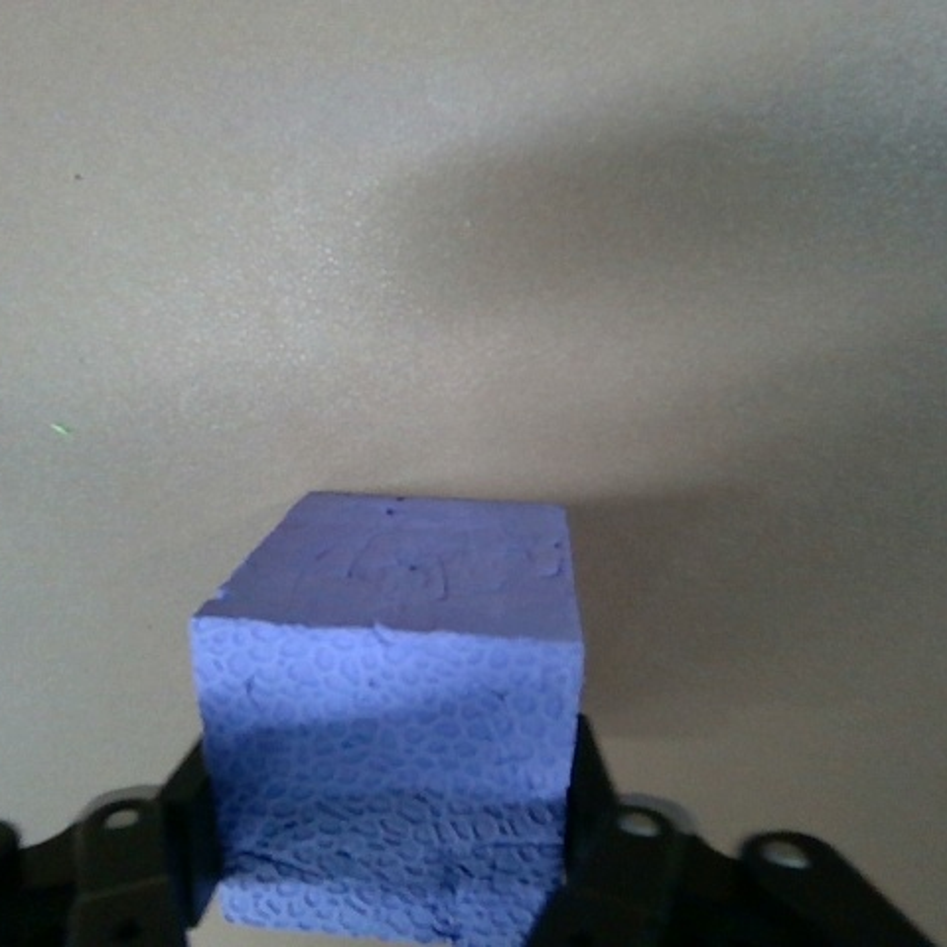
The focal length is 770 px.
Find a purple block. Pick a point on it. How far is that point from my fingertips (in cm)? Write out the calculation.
Where the fingertips would meet: at (402, 771), depth ≈ 16.4 cm
Purple block: at (389, 655), depth ≈ 11.4 cm
Ahead = object depth − fingertip depth = 11.4 − 16.4 = -5.0 cm
Right of the fingertips ≈ 0.1 cm
Down from the fingertips ≈ -3.6 cm
Straight-line distance = √(ahead² + right² + down²) = √((-5.0)² + 0.1² + (-3.6)²) = 6.2 cm
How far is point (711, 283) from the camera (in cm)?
14.9
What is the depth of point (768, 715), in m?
0.17
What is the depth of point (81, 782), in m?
0.21
